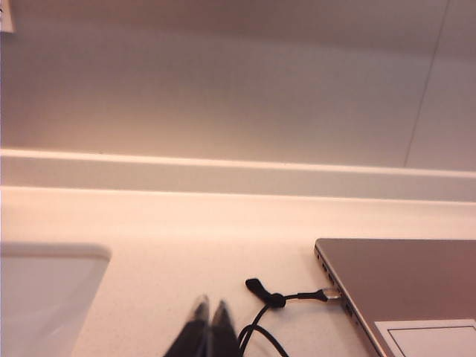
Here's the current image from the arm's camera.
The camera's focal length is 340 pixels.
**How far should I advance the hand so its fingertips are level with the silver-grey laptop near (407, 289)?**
That'd be 16.7cm.

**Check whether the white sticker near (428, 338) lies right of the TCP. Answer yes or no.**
Yes.

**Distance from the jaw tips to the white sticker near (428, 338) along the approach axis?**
Looks like 10.8cm.

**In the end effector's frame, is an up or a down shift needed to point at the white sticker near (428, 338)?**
The gripper should go down.

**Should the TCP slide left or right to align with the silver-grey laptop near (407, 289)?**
Right for the silver-grey laptop near (407, 289).

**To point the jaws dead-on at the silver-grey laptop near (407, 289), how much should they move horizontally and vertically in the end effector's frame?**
You'd move 16.1cm right and 16.7cm down.

